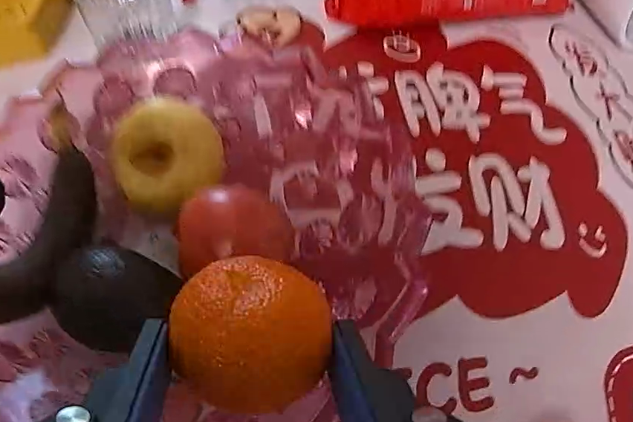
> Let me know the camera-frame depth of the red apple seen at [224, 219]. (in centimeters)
21.0 centimeters
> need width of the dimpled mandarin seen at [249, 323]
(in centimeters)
4.0 centimeters
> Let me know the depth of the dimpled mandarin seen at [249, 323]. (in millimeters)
104 millimeters
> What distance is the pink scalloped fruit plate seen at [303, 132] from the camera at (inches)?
10.7 inches
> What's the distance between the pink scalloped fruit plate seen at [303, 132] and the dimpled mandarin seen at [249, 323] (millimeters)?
186 millimeters
